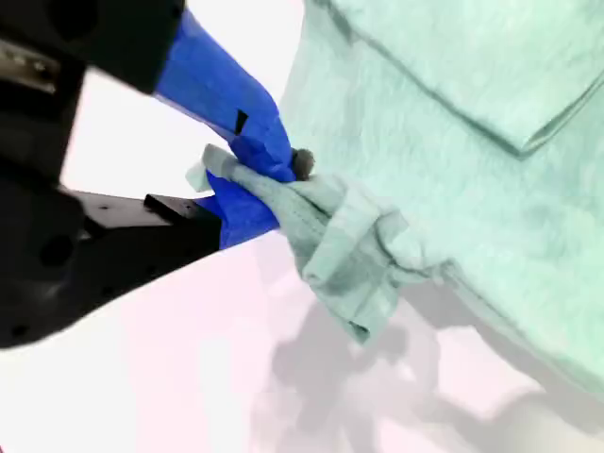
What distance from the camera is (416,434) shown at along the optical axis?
138mm

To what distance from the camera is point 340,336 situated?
16.4cm

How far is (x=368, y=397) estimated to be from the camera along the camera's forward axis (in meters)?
0.151

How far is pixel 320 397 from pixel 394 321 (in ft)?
0.157

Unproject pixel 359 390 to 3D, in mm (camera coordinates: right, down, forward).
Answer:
(14, 71, 154)

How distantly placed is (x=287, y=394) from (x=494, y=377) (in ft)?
0.284

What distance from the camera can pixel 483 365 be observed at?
0.131m

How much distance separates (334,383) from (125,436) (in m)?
0.152

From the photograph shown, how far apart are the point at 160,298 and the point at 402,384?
16.2 cm

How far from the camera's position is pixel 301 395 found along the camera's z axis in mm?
169

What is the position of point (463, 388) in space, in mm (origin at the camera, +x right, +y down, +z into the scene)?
(45, 60, 133)

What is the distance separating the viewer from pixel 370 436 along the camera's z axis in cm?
14.8

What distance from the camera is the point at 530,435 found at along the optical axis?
0.392 feet

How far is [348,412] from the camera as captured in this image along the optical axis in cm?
15.5

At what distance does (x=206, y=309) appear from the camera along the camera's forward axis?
219mm

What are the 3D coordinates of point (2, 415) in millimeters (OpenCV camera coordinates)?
(-246, 167, 320)

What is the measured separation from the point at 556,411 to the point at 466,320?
0.034m
